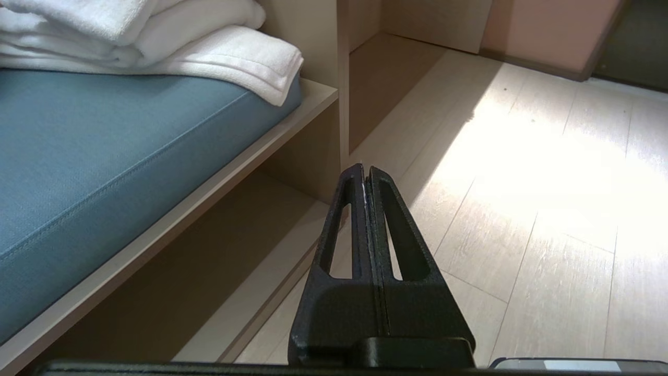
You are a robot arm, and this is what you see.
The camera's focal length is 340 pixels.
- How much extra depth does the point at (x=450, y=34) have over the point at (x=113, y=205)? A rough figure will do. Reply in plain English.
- Something like 1229 mm.
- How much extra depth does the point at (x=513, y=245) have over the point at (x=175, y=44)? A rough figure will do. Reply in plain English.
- Something like 425 mm.
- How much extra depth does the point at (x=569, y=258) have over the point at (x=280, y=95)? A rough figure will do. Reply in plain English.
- Something like 356 mm.
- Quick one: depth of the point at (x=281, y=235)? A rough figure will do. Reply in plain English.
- The camera is 831 mm from the point at (x=281, y=235).
